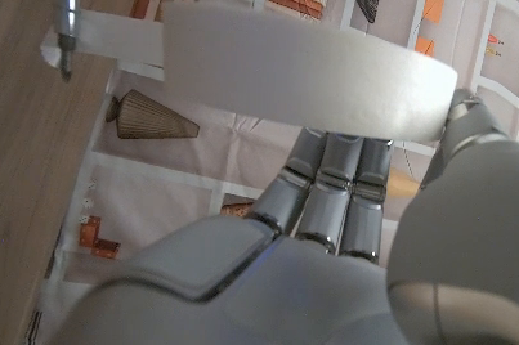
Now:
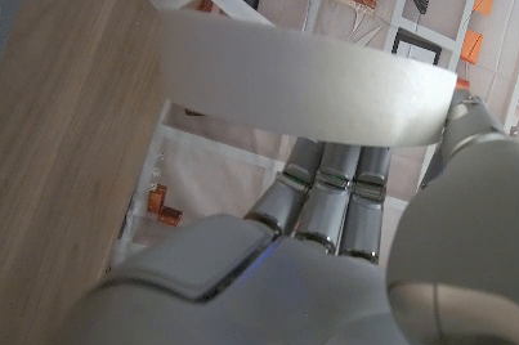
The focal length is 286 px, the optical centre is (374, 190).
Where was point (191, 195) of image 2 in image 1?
[129, 224]
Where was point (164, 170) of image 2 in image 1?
[96, 200]
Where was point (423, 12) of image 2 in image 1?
[371, 21]
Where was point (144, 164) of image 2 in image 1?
[73, 194]
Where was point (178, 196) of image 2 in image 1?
[114, 227]
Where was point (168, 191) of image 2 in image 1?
[102, 222]
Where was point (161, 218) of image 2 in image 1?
[96, 251]
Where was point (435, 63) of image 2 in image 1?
hidden
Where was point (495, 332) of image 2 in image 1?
on the gripper
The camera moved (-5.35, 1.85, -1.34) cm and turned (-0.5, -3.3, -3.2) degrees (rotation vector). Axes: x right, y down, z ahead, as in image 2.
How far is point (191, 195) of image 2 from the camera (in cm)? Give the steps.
Same point in image 1: (129, 224)
Lens distortion: small
Without the rotation = (129, 224) rotated by (0.5, 3.3, 3.2) degrees = (155, 207)
Parallax in x = 155 - 191 = -36 px
Pixels from centre = 155 - 374 = -219 px
Depth = (focal length * move right - pixels from centre * move ahead) / parallax = (286 * (-5.35) - (-219) * (-1.34)) / (-36) = (-1530.1 - 293.46) / (-36) = -1823.56 / (-36) = 50.7 cm
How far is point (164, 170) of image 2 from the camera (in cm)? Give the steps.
Same point in image 1: (96, 200)
Lens distortion: small
Without the rotation = (96, 200) rotated by (0.5, 3.3, 3.2) degrees = (126, 183)
Parallax in x = 126 - 164 = -38 px
Pixels from centre = 126 - 374 = -248 px
Depth = (focal length * move right - pixels from centre * move ahead) / parallax = (286 * (-5.35) - (-248) * (-1.34)) / (-38) = (-1530.1 - 332.32) / (-38) = -1862.42 / (-38) = 49.0 cm
